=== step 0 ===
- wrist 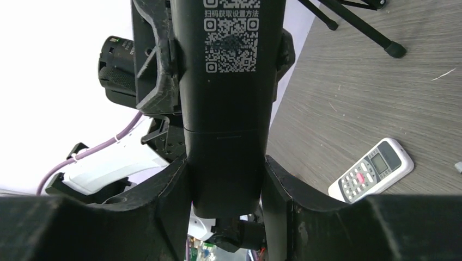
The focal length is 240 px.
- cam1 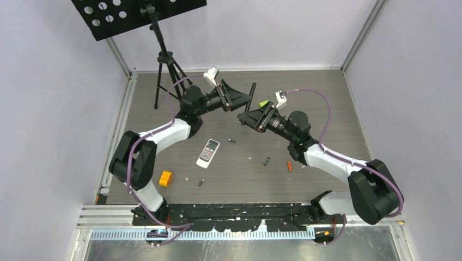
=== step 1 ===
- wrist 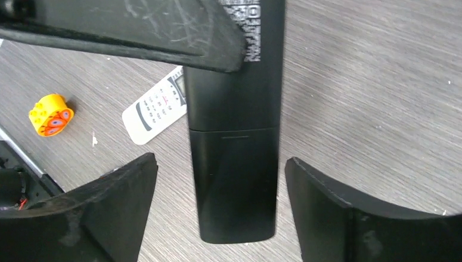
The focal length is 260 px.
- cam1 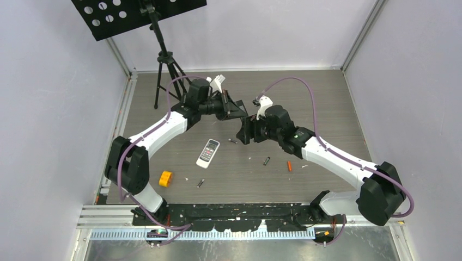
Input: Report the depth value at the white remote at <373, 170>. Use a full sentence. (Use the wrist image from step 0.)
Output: Looking through the camera, the white remote at <373, 170> is about 0.320 m away.
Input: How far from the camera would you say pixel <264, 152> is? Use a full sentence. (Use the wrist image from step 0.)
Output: The distance from the camera to pixel <264, 152> comes out to 0.119 m.
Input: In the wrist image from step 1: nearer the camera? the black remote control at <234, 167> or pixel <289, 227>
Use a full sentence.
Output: Of the black remote control at <234, 167> and pixel <289, 227>, the shallower in depth is the black remote control at <234, 167>.
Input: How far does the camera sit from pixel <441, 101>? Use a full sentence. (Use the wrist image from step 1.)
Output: In camera coordinates, pixel <441, 101> has a depth of 0.245 m.
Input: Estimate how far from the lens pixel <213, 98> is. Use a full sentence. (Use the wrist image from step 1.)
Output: The z-distance from the camera to pixel <213, 98> is 0.099 m.
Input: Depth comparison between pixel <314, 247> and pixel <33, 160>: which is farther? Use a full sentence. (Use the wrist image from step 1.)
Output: Seen from the camera, of pixel <314, 247> and pixel <33, 160> the further one is pixel <33, 160>.
